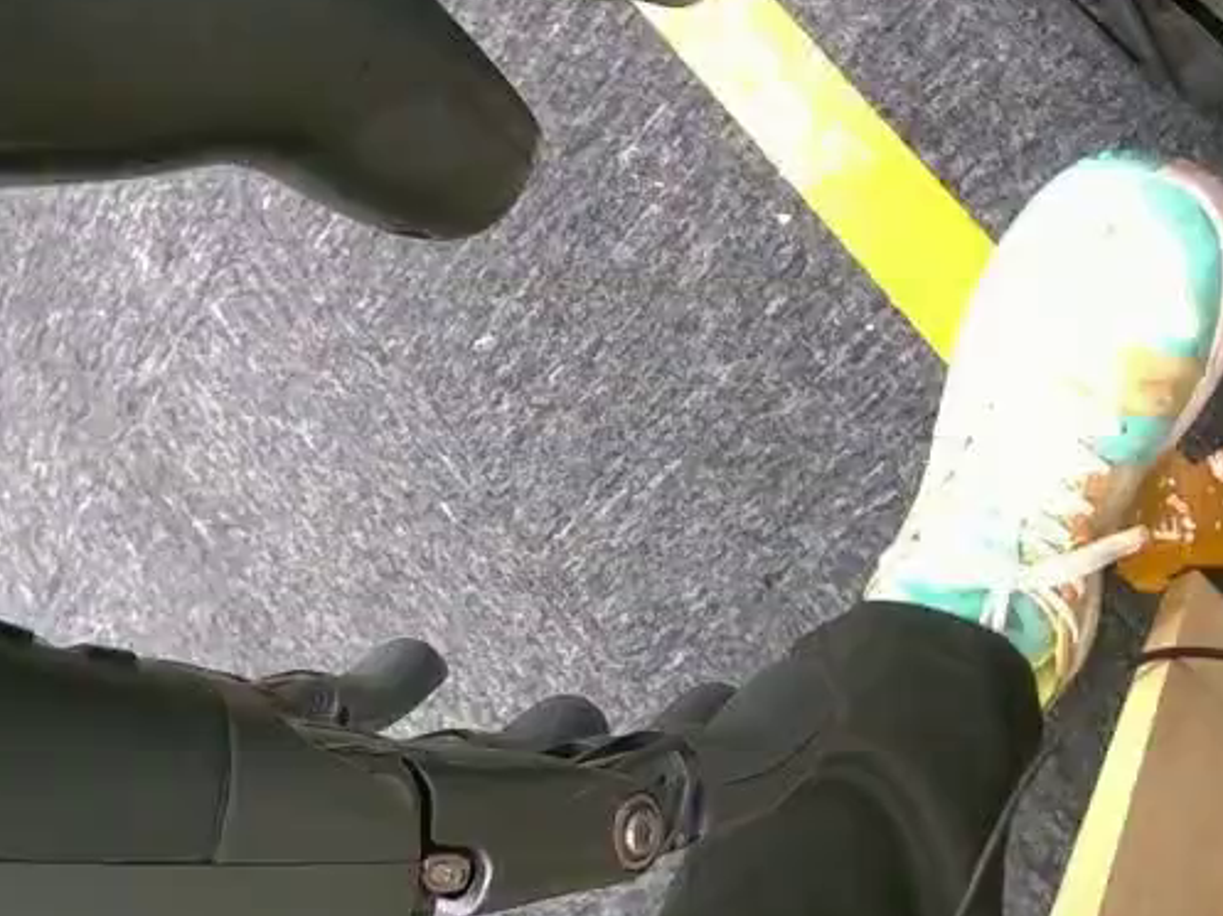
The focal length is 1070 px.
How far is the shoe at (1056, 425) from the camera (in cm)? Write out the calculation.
Actual size: about 21.0 cm
Opposite edges: (969, 618), (1176, 163)
Size in the image = sqrt((1176 - 969)^2 + (618 - 163)^2) = 500 px
Distance = focal length * actual size / size in the image = 1070 * 21.0 / 500 = 44.9 cm
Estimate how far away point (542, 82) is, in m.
0.72
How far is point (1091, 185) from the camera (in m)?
0.47
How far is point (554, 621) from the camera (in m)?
0.82
